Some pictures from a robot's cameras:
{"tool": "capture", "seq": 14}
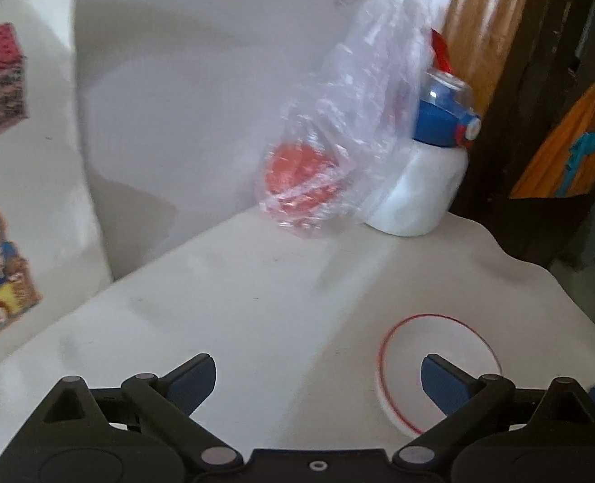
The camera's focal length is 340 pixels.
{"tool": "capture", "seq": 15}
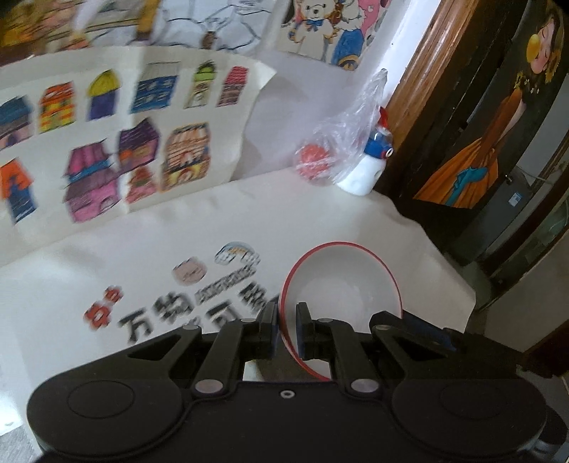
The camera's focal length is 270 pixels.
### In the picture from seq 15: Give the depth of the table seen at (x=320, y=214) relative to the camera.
roughly 487 mm

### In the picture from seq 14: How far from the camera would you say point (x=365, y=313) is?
roughly 252 mm

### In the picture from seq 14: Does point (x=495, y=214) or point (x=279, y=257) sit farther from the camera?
point (x=495, y=214)

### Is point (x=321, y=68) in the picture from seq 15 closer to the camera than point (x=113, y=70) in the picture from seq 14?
no

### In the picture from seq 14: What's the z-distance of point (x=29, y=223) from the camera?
roughly 164 mm

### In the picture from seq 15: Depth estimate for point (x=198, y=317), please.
roughly 280 mm

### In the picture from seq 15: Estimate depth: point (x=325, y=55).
roughly 379 mm

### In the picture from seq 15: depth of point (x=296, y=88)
roughly 405 mm

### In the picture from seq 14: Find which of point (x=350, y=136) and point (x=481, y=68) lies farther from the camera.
point (x=481, y=68)

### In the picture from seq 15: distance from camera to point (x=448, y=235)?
roughly 1333 mm

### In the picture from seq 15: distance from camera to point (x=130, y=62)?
roughly 189 mm

